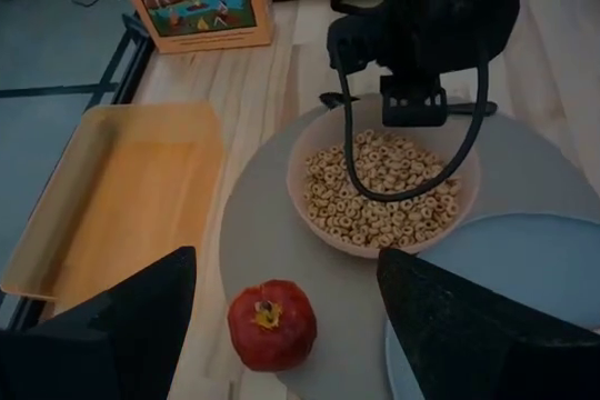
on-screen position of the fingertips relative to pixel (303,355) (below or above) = Above.
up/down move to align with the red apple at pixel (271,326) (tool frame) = Down by 12.2 cm.
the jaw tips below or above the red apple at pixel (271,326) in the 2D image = Above.
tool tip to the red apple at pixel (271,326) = 17.4 cm.
